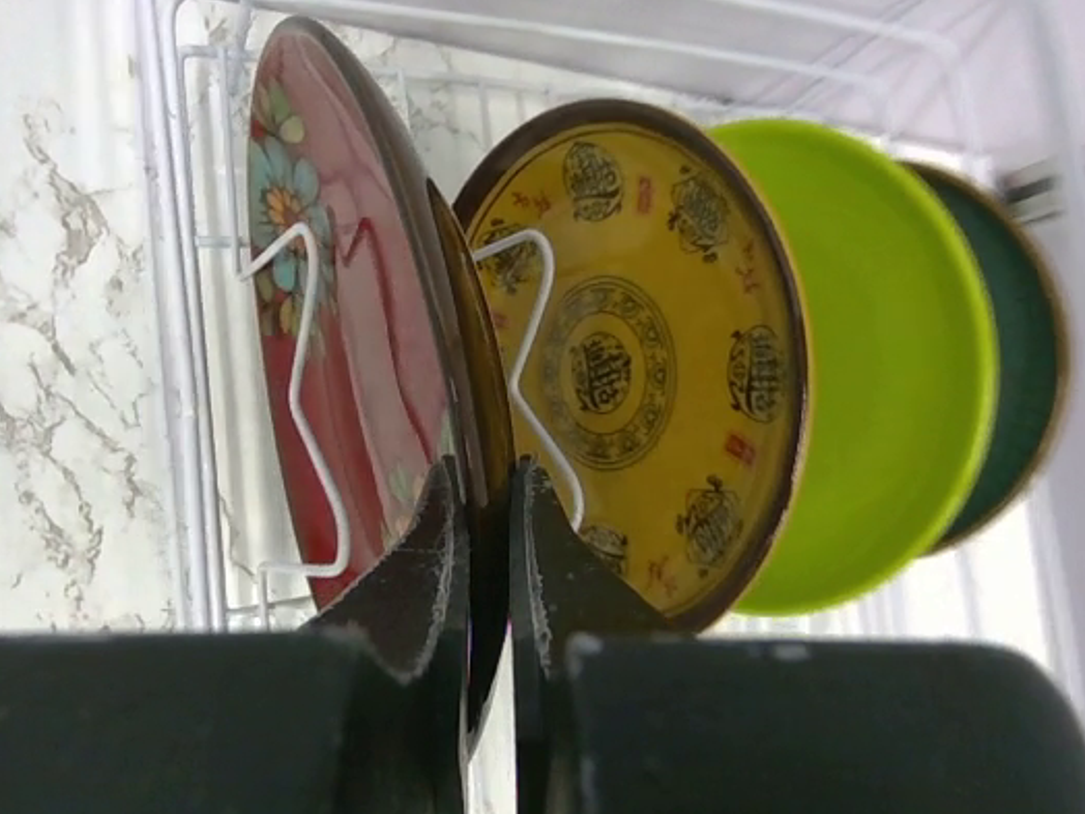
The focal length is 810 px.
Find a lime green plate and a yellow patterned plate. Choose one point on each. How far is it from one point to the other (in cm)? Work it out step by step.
Lime green plate: pixel (905, 359), depth ≈ 21.0 cm
Yellow patterned plate: pixel (665, 369), depth ≈ 21.2 cm
Offset across the image ≈ 6.3 cm
Depth offset = 21.2 - 21.0 = 0.2 cm
Total distance = sqrt(offset across the image^2 + depth offset^2) = sqrt(6.3^2 + 0.2^2) = 6.3 cm
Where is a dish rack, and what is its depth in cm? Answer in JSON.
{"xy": [895, 63], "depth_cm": 34.6}
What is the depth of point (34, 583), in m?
0.231
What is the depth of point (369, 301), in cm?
15.1
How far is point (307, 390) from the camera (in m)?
0.197
